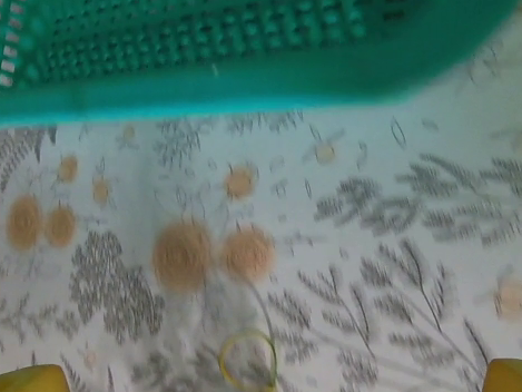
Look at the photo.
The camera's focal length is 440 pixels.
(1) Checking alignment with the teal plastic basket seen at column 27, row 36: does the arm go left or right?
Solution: left
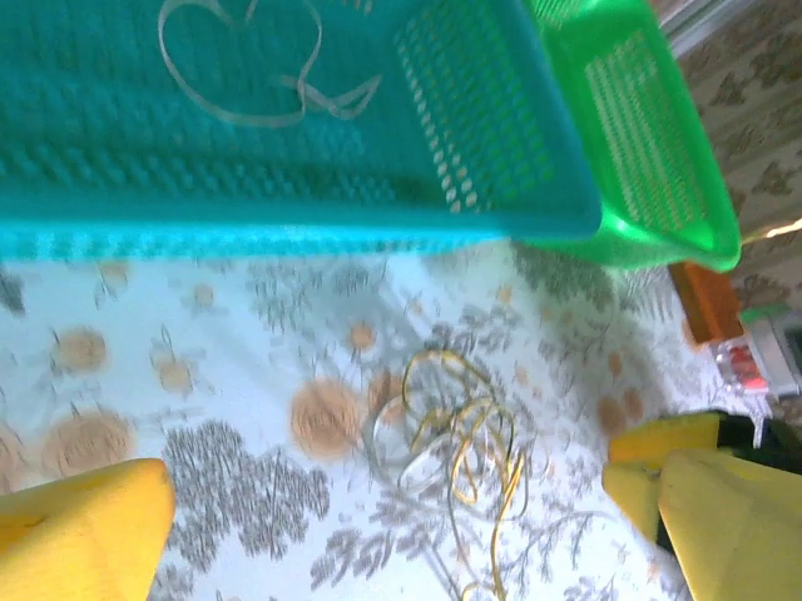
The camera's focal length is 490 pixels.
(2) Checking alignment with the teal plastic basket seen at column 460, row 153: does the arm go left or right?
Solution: right
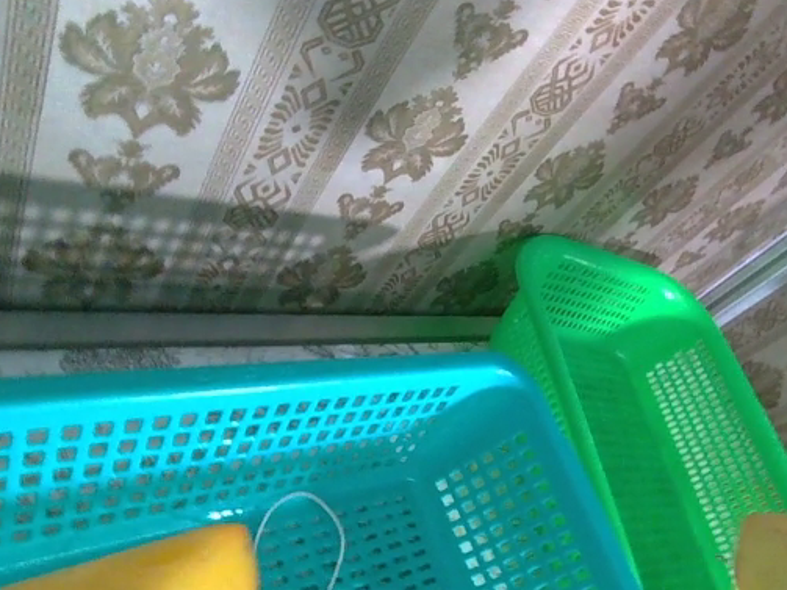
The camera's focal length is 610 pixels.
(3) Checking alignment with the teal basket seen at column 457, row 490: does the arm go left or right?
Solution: left
